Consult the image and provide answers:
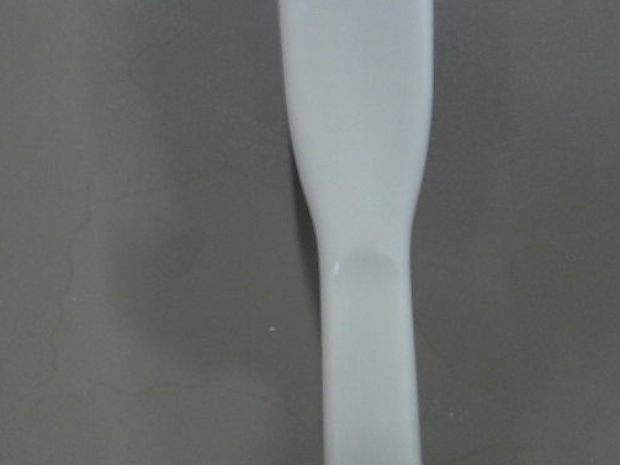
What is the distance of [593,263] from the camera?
0.198 meters

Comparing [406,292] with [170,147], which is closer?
[406,292]

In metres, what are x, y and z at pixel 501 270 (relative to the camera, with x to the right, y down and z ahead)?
(0.067, 0.013, 0.200)

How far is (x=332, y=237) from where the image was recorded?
136mm

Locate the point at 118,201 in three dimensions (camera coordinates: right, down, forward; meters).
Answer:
(-0.068, -0.011, 0.204)

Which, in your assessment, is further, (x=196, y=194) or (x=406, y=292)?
(x=196, y=194)

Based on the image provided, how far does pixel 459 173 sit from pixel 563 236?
0.043 m

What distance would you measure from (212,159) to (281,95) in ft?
0.108

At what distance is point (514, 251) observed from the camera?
199 millimetres

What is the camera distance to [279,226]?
202mm

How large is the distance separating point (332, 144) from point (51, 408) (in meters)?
0.153

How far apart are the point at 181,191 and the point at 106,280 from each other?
4.2cm

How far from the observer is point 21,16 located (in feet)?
0.651

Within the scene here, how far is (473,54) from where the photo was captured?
193 millimetres

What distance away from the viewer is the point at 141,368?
209mm

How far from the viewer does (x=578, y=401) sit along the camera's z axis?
0.203 m

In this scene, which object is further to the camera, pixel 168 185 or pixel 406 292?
pixel 168 185

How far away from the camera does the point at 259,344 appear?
20.7 cm

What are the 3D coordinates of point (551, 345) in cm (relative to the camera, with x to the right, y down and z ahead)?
(8.5, 4.0, 20.1)

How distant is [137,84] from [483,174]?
4.92 inches
